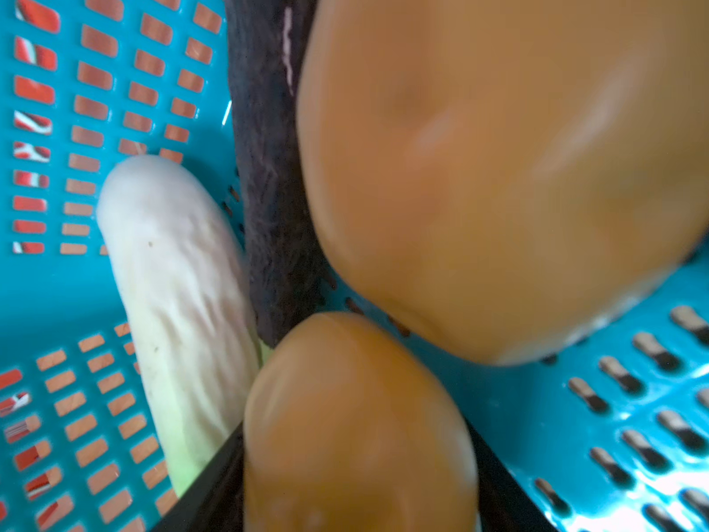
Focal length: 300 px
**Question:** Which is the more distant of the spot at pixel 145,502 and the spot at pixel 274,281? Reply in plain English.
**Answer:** That would be the spot at pixel 145,502.

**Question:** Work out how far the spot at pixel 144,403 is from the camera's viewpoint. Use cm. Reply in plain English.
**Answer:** About 13.2 cm from the camera.

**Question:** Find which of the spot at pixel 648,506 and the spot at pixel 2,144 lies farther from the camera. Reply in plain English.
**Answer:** The spot at pixel 2,144.

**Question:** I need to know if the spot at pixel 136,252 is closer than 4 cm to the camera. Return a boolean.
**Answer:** false

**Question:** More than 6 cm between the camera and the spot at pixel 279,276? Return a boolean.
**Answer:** true

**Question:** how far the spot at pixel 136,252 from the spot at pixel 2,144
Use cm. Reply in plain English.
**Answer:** They're about 5.3 cm apart.

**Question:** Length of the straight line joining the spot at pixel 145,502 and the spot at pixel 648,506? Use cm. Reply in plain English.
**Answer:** Around 15.8 cm, point to point.

